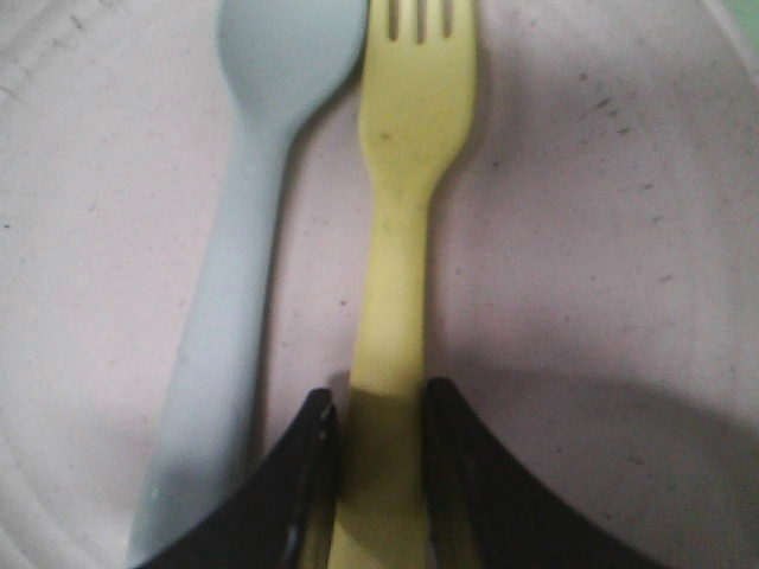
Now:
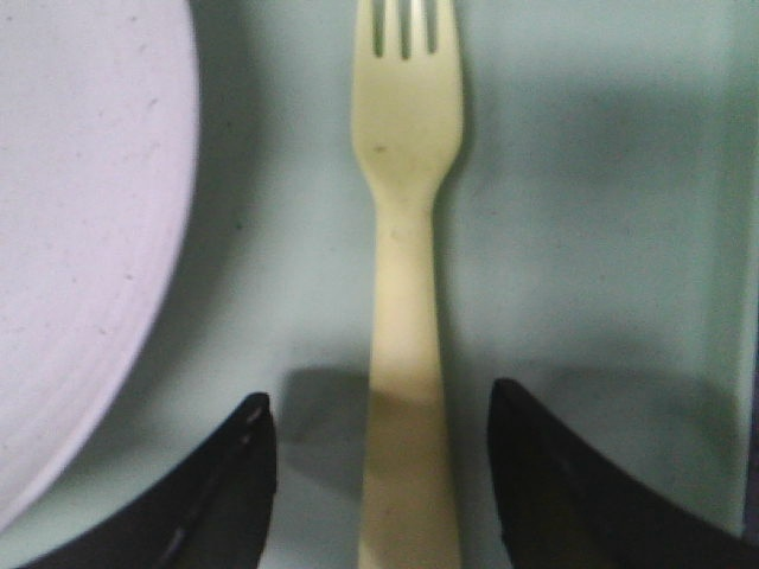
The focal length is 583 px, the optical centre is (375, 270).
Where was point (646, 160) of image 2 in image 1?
out of view
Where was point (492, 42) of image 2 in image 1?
out of view
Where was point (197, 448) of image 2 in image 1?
on the gripper
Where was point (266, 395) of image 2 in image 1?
on the gripper
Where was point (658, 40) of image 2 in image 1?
out of view
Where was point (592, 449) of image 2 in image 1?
on the gripper
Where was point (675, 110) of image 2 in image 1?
out of view
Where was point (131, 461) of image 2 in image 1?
out of view
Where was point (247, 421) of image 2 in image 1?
on the gripper
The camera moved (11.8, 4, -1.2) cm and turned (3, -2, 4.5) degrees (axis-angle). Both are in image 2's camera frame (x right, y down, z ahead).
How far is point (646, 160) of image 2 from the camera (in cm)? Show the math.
Same point in image 1: out of view, so can't triangulate
Depth by eye ≈ 13.1 cm
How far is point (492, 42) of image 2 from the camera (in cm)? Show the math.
Same point in image 1: out of view, so can't triangulate
Depth by eye ≈ 13.7 cm
